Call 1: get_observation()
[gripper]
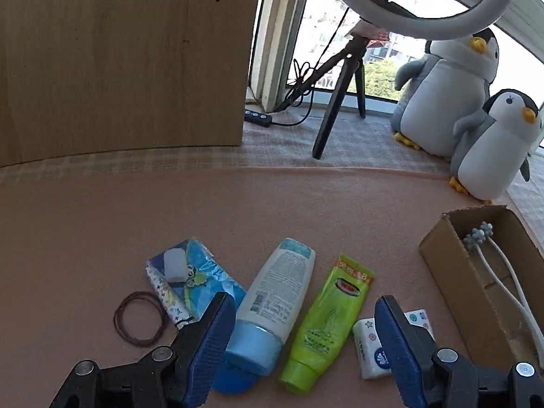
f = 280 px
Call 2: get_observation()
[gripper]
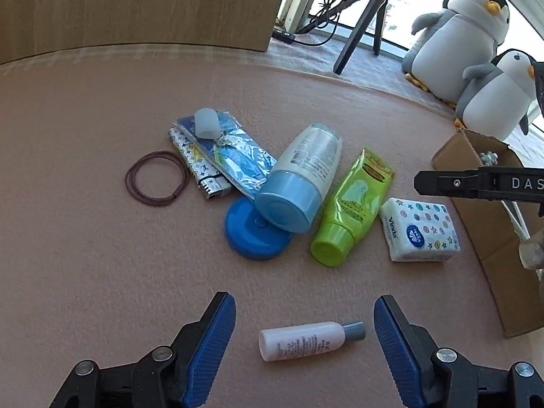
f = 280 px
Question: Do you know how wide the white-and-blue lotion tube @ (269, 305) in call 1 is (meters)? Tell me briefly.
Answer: Roughly 0.047 meters.

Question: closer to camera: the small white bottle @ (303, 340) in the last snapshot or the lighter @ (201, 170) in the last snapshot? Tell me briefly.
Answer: The closer one is the small white bottle.

